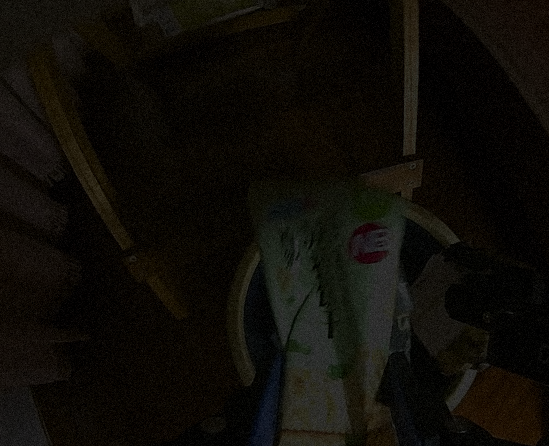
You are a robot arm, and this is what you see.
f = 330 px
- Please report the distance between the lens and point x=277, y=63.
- About 28.1 inches
